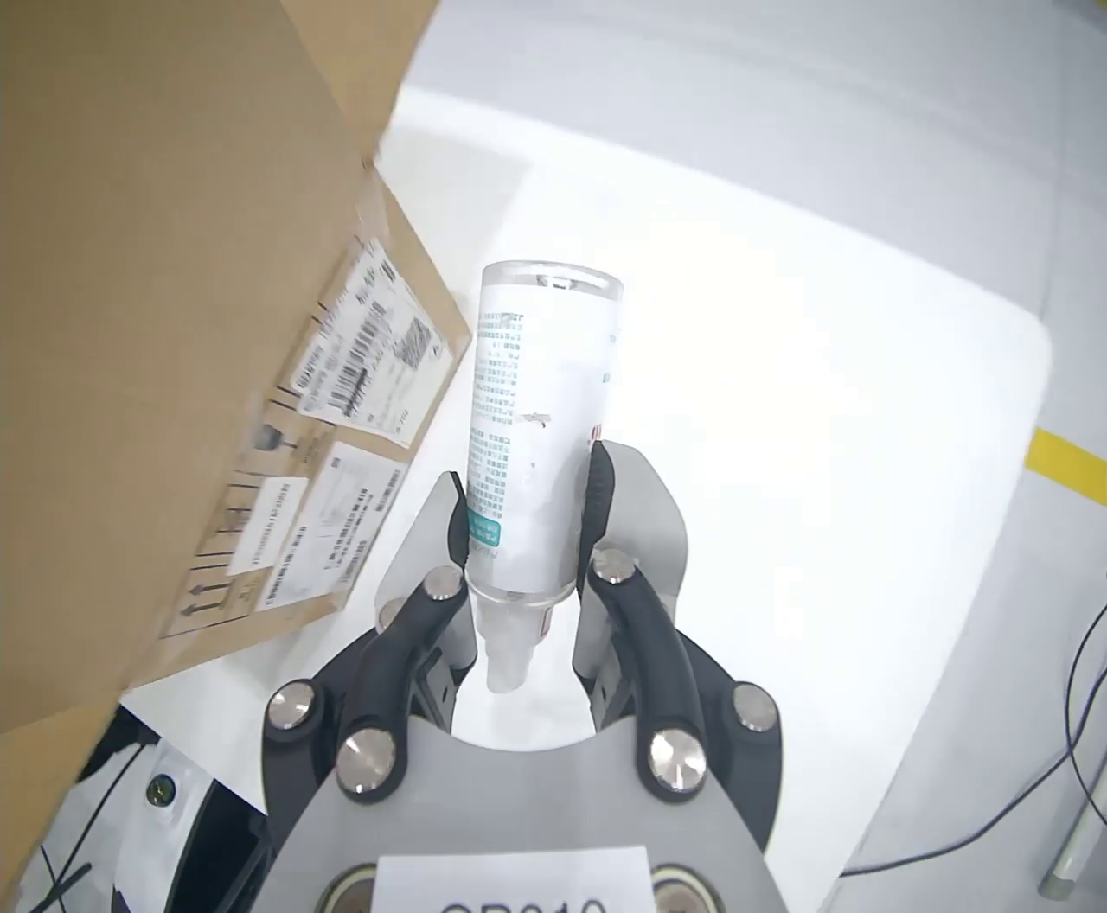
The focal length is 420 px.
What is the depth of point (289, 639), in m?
0.32
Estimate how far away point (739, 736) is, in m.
0.07
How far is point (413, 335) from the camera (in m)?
0.24
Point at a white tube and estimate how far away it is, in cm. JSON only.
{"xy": [547, 324], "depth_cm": 10.1}
